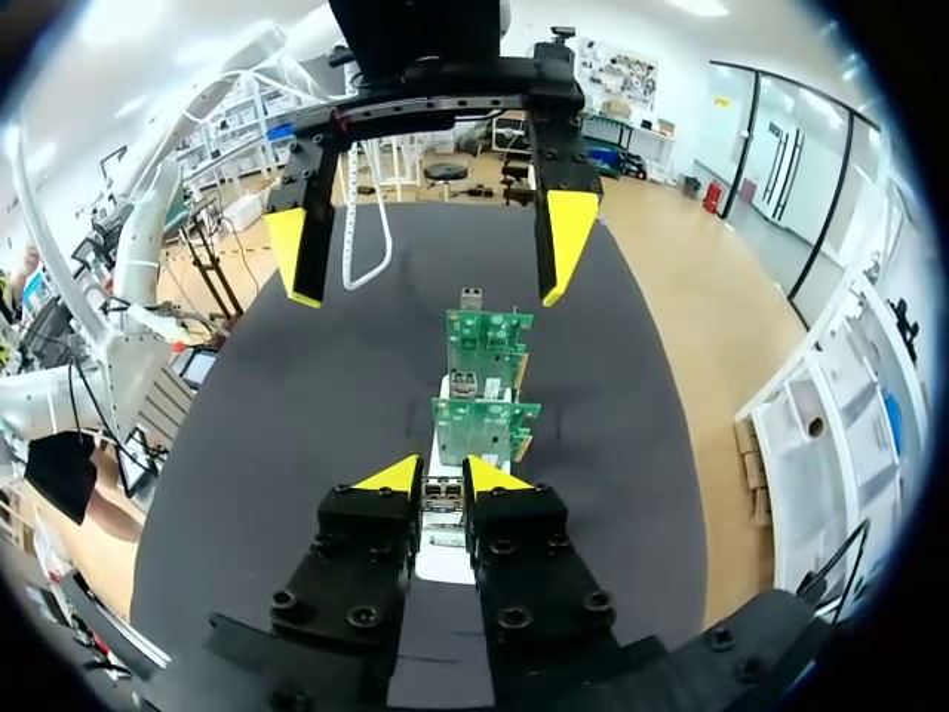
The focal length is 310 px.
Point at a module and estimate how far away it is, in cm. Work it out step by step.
Location: (485, 429)
Opposite edges: (436, 431), (531, 436)
Size in pixels = sqrt((531 - 436)^2 + (436 - 431)^2) = 95 px
Actual size: about 6.6 cm
Depth = focal length * actual size / size in pixels = 310 * 6.6 / 95 = 21.5 cm
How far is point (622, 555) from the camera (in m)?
0.22
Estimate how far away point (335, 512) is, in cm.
8.1
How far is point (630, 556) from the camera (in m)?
0.22
